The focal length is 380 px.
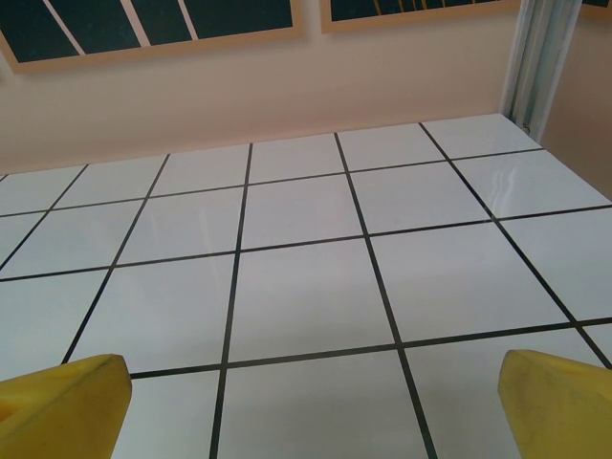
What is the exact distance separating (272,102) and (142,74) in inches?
5.96

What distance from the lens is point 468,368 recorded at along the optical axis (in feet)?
0.650

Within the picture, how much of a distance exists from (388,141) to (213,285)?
25.6 cm

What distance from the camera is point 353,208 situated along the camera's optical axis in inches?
12.74

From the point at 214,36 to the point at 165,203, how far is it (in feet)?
0.650

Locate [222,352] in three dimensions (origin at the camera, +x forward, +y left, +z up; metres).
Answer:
(0.223, 0.049, -0.070)

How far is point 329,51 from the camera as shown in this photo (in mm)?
429

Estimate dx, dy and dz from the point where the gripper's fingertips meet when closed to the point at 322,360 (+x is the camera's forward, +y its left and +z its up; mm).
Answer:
(119, -7, -37)

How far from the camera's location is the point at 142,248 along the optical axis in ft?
1.020

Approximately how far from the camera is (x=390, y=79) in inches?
17.74

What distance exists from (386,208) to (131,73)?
335mm

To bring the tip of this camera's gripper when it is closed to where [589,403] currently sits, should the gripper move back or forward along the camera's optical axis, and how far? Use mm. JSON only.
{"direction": "back", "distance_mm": 28}

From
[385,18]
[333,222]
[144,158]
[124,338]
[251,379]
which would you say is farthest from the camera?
[144,158]

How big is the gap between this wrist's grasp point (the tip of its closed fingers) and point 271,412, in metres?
0.115

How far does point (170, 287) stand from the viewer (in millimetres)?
271

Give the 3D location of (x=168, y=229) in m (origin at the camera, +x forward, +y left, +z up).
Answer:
(0.328, 0.119, 0.003)

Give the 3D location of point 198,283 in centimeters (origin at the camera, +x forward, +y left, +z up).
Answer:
(27.1, 7.7, -3.6)

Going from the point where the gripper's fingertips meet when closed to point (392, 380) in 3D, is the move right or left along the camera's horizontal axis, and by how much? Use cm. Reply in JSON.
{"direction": "right", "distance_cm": 4.4}

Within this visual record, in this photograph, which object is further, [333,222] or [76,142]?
[76,142]

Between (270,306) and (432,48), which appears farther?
(432,48)

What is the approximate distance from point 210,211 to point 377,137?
0.207m

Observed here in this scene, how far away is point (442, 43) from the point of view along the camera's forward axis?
0.430 meters

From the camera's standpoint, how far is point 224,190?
14.54 inches

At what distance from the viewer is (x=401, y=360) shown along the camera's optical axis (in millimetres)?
206

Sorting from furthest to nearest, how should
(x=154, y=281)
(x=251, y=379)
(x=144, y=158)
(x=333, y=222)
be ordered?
(x=144, y=158) → (x=333, y=222) → (x=154, y=281) → (x=251, y=379)

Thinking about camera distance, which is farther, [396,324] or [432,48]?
[432,48]

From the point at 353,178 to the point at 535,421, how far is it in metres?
0.297
